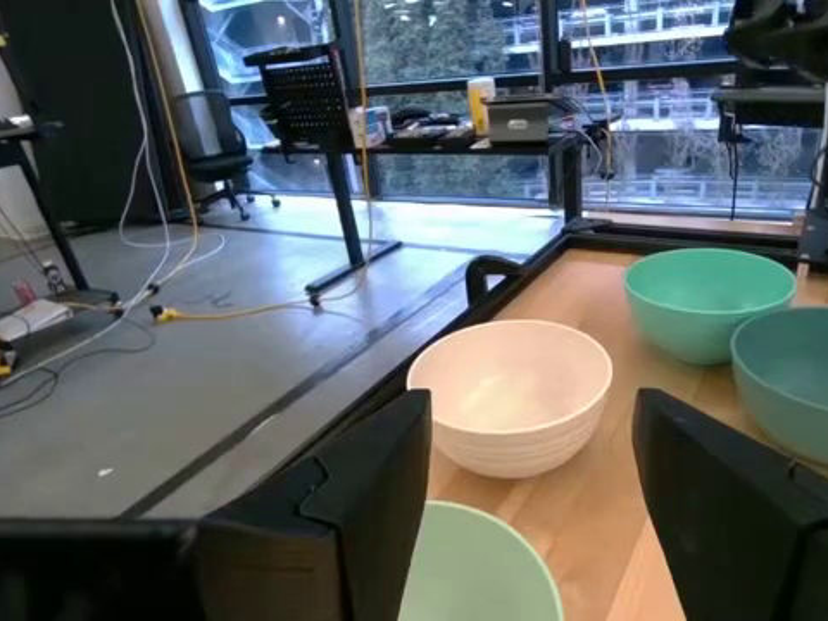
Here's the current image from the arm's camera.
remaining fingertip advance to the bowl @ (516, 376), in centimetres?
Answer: 31.8
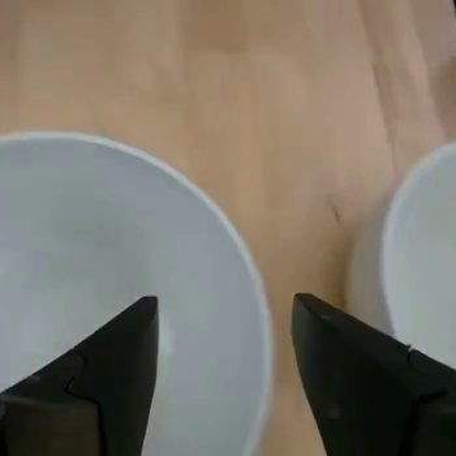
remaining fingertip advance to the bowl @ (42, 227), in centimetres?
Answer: 8.0
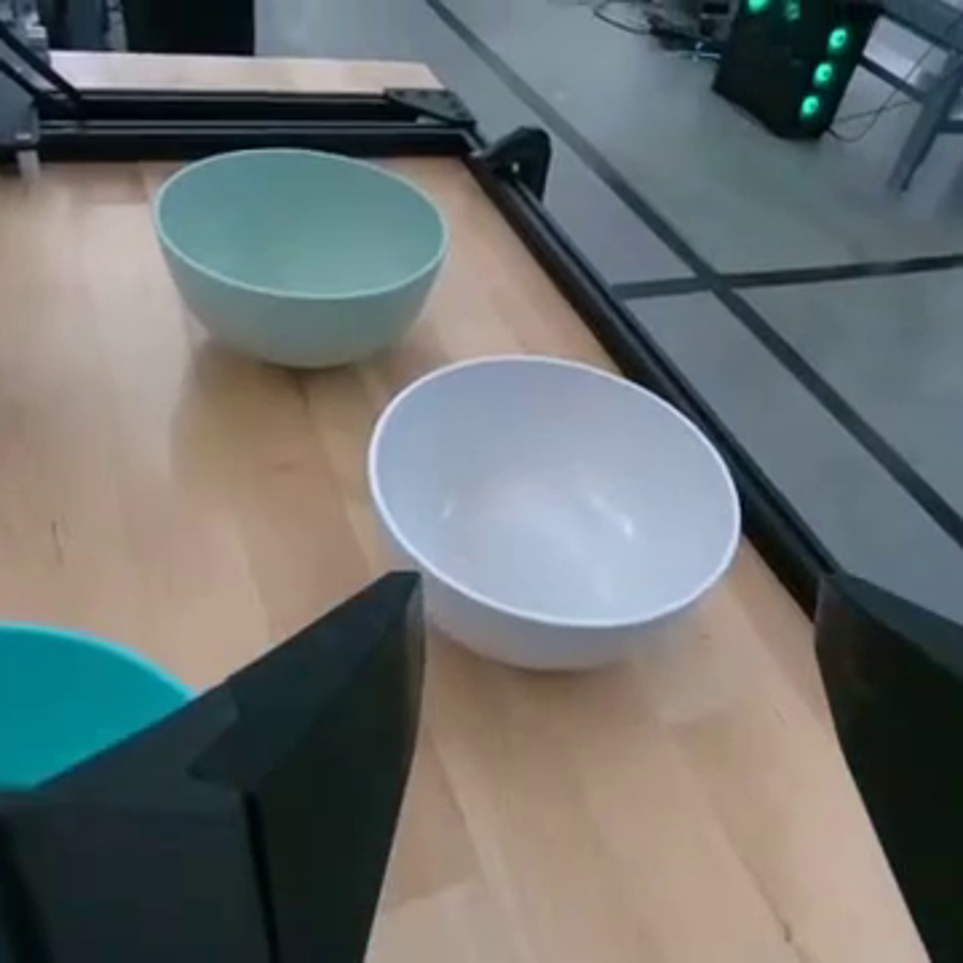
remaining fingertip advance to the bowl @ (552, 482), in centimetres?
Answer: 30.0
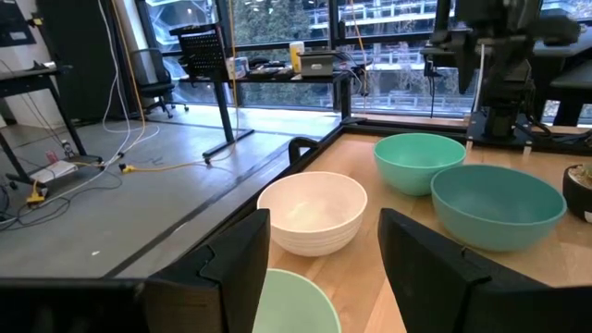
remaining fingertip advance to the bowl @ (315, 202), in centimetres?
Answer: 31.8
